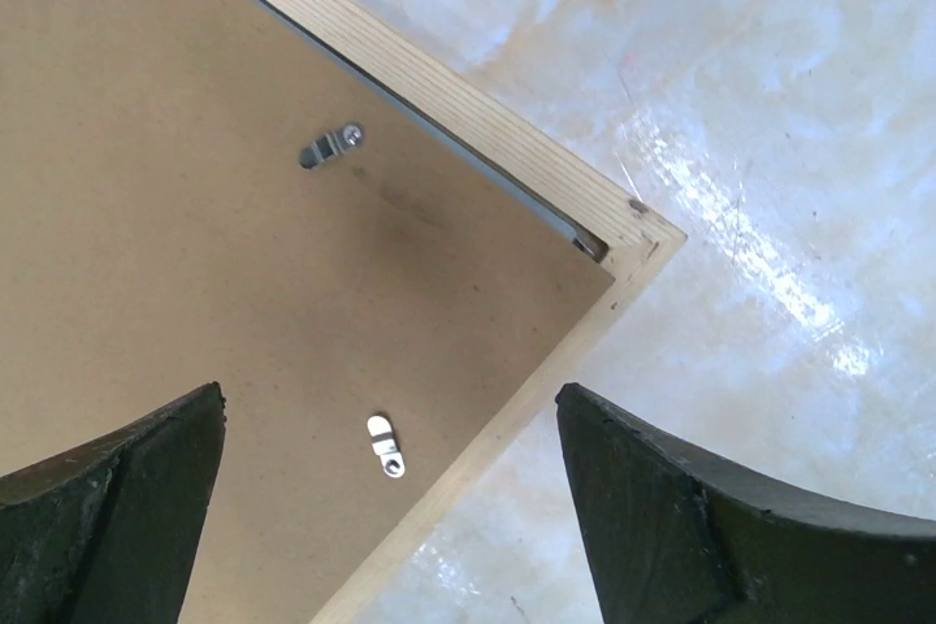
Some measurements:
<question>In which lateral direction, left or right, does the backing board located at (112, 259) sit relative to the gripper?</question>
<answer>left</answer>
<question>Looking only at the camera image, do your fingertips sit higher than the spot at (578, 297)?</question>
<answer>no</answer>
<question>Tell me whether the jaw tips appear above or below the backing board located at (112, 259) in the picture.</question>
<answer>below</answer>
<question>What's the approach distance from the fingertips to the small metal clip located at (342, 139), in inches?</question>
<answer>~4 in</answer>
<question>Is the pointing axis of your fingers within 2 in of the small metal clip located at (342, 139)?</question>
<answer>yes</answer>
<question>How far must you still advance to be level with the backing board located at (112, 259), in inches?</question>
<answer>~4 in</answer>
